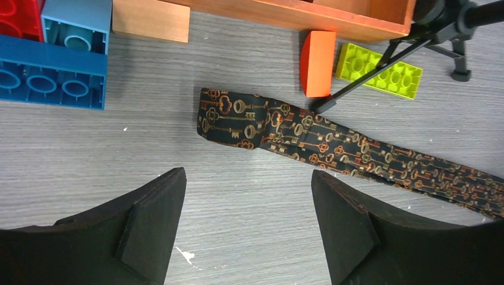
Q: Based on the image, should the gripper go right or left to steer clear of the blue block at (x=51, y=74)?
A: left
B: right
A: B
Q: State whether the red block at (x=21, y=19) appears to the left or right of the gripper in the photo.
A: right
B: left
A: B
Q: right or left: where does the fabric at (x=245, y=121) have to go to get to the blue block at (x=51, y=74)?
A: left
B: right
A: A
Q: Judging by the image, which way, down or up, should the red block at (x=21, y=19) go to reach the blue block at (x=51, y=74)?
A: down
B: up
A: A
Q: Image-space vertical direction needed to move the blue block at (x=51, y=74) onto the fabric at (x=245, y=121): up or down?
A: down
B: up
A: A
